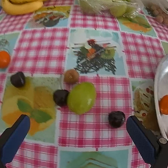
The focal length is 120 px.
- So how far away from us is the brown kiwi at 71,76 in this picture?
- I'd estimate 18.9 cm.
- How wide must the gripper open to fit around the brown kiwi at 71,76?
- About 2.7 cm, judging by the image.
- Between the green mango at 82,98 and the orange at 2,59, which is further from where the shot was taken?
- I'd go with the orange.
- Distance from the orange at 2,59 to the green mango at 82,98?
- Roughly 18.0 cm in a straight line.
